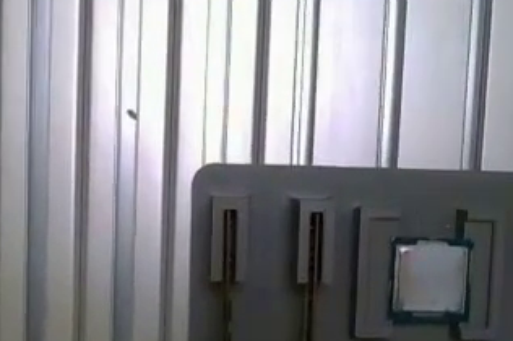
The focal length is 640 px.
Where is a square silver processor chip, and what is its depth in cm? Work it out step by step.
Location: (431, 268)
Endpoints: (428, 320), (432, 240)
Size in the image = √((432 - 428)² + (320 - 240)²) = 80 px
Physical size ≈ 3.5 cm
Distance from the camera = focal length · physical size / size in the image = 640 · 3.5 / 80 = 28.0 cm
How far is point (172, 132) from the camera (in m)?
0.291
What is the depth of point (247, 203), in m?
0.267
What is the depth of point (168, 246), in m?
0.296
